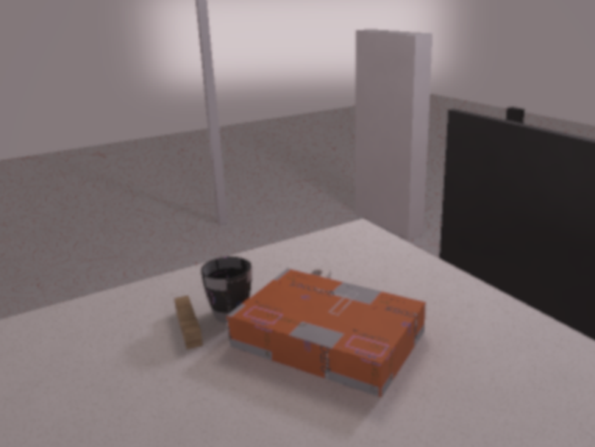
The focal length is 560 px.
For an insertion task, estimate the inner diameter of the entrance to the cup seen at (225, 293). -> Around 7.2 cm
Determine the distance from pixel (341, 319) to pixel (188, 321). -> Around 23.5 cm
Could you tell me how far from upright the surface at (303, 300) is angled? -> Around 90 deg
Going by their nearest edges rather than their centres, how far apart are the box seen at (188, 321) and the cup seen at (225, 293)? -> Around 2.5 cm
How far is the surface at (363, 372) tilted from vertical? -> Around 0 deg
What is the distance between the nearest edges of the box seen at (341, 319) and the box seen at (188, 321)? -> Around 4.0 cm
